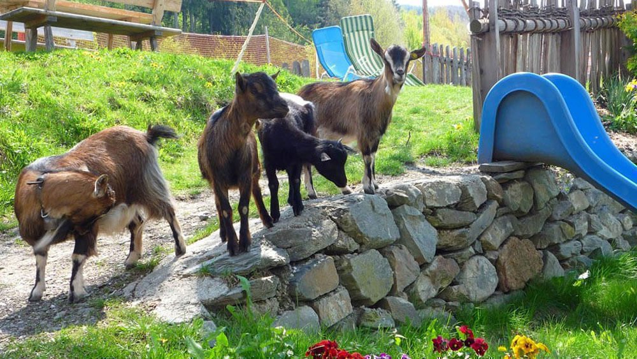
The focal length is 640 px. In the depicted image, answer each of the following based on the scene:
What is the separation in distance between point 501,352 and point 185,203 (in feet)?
11.1

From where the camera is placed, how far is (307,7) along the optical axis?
1790 inches

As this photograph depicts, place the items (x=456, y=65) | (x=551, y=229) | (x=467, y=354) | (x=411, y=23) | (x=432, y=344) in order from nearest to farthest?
1. (x=467, y=354)
2. (x=432, y=344)
3. (x=551, y=229)
4. (x=456, y=65)
5. (x=411, y=23)

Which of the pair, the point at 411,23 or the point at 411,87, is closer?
the point at 411,87

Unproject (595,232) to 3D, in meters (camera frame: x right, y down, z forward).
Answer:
(2.91, 0.56, 6.72)

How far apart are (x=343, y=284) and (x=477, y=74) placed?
3713 mm

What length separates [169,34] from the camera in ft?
36.1

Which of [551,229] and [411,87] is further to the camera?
[411,87]

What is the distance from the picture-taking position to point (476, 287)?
214 inches

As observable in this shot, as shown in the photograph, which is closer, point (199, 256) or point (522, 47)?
point (199, 256)

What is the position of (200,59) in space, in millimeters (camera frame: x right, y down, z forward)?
(-1942, -1968, 10516)

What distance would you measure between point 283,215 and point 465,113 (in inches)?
199

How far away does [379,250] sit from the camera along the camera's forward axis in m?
4.89

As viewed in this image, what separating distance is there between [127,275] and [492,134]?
3548 millimetres

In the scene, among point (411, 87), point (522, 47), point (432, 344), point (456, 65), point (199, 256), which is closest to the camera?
point (432, 344)

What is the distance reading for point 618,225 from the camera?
6.99 meters

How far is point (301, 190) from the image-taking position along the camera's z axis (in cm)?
597

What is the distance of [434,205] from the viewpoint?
530 cm

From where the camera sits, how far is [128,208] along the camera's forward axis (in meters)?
4.53

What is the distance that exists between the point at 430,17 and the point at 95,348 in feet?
166

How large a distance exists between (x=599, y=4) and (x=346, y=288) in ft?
20.7

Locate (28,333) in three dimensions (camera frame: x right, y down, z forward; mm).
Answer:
(-1599, 849, 3525)

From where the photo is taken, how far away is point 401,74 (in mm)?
5410
